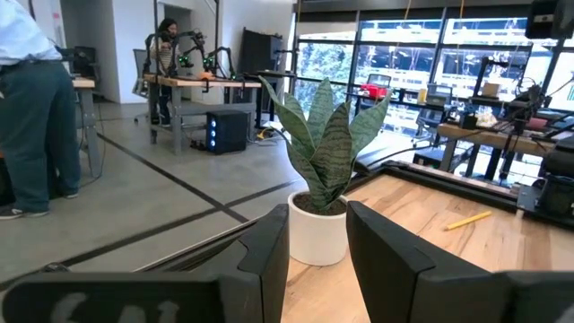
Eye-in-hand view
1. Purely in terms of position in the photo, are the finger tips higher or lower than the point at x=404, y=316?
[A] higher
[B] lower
[A]
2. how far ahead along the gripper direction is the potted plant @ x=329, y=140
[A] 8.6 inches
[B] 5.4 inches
[A]
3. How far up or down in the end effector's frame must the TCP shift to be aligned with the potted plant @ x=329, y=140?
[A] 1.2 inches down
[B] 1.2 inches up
[A]
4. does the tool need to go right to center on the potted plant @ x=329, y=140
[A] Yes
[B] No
[A]
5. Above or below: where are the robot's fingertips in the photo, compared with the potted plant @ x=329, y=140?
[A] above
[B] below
[B]
